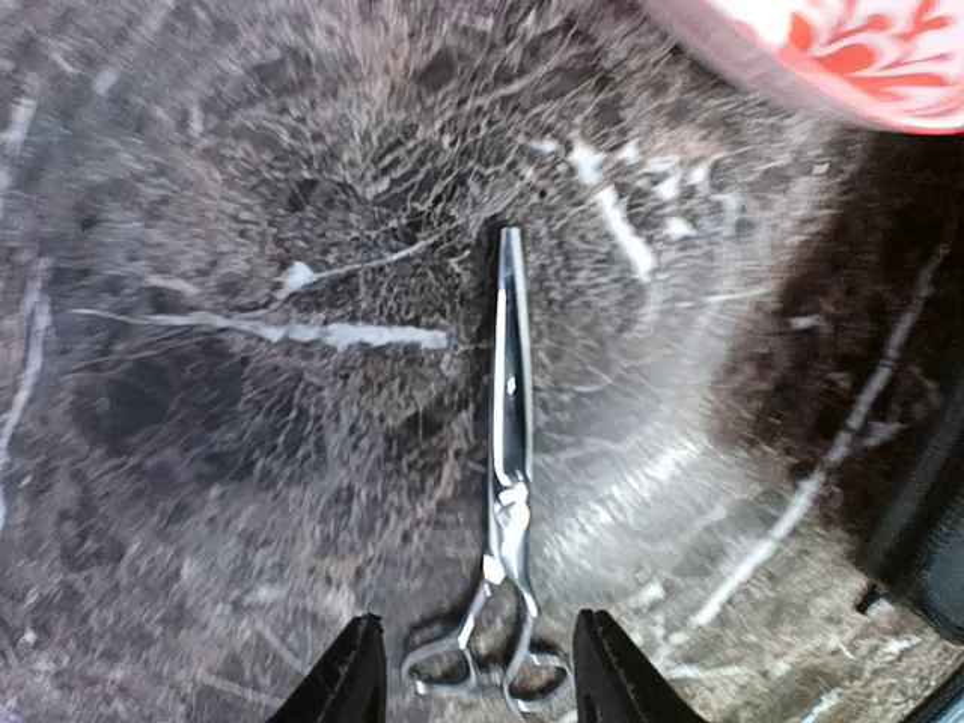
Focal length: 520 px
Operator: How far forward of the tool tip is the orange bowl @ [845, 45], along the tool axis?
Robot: 57 millimeters along the approach axis.
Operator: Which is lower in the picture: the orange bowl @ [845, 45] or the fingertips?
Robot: In the picture, the fingertips appear lower than the orange bowl @ [845, 45].
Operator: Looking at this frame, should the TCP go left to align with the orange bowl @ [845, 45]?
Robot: No.
